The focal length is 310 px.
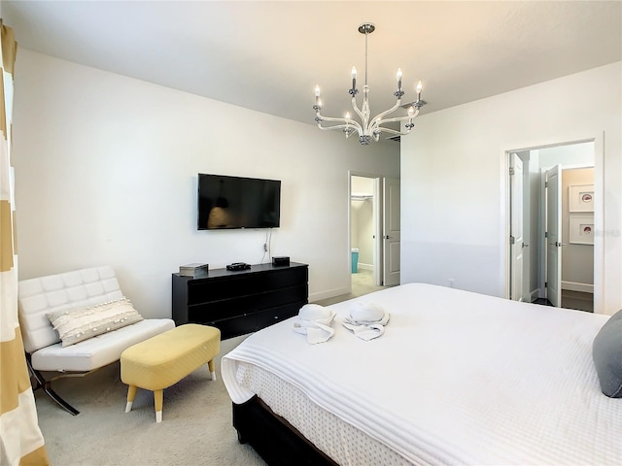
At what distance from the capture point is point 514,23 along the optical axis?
2.18 meters

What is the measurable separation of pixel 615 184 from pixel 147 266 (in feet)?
14.8

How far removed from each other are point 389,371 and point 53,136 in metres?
3.20

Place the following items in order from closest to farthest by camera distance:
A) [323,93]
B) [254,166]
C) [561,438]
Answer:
1. [561,438]
2. [323,93]
3. [254,166]

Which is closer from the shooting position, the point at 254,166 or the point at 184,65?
the point at 184,65

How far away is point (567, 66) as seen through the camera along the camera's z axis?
2822 mm

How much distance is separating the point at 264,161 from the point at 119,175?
67.0 inches

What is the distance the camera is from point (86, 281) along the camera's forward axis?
102 inches

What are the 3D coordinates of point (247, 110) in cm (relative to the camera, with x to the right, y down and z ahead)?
(-80, -154, 389)

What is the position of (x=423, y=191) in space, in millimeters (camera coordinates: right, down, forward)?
(1508, -555, 4164)

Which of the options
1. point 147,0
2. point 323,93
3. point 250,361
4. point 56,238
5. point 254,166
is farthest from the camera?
point 254,166

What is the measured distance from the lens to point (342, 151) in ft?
16.3

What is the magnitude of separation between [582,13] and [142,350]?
12.1 ft

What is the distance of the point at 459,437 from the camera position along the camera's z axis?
2.98 feet

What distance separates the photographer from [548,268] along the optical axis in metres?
4.52

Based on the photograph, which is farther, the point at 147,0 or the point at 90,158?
the point at 90,158

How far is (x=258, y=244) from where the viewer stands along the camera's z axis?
4059 mm

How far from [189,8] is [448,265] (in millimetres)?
3688

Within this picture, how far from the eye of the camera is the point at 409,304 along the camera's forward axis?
222cm

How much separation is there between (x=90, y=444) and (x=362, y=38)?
3.16m

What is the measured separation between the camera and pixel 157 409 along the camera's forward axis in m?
1.93

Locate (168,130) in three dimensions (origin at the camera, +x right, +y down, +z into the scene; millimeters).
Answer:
(-1518, -1093, 3305)
